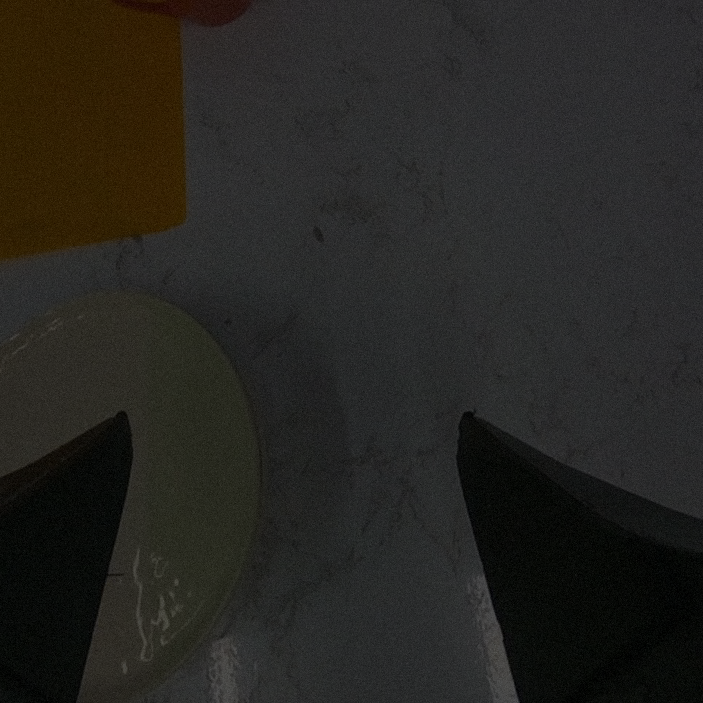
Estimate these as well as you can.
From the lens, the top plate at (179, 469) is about 290 millimetres away.
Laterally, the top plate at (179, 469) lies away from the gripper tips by 59 millimetres left.
